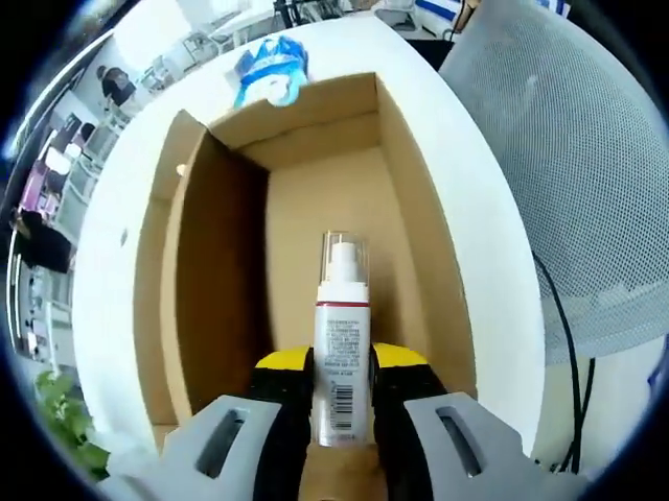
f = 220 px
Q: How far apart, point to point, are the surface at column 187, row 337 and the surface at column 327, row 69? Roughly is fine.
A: 16 in
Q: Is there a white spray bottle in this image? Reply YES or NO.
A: YES
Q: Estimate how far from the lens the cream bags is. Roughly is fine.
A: cream bags not visible
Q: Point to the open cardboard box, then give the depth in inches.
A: column 413, row 179, 5 in
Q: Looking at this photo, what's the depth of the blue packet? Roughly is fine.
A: 10 in
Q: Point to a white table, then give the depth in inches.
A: column 491, row 271, 6 in
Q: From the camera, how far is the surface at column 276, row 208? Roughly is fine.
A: 8 in
